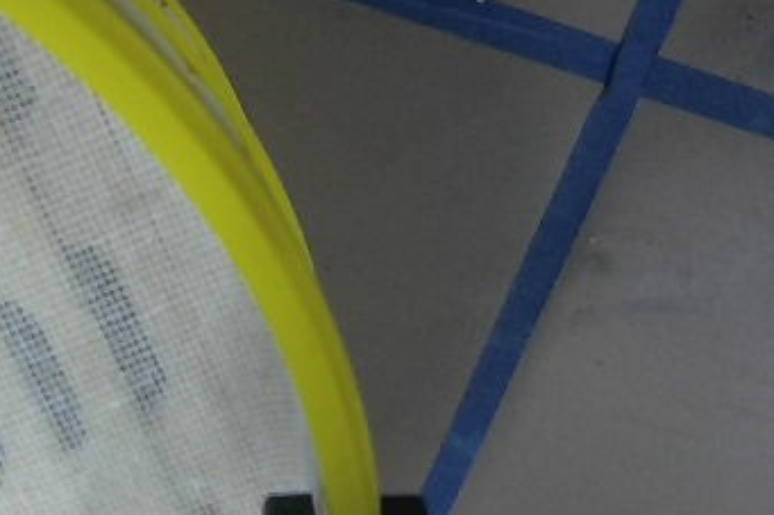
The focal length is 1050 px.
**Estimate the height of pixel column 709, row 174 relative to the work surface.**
around 0.0 cm

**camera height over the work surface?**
around 22.9 cm

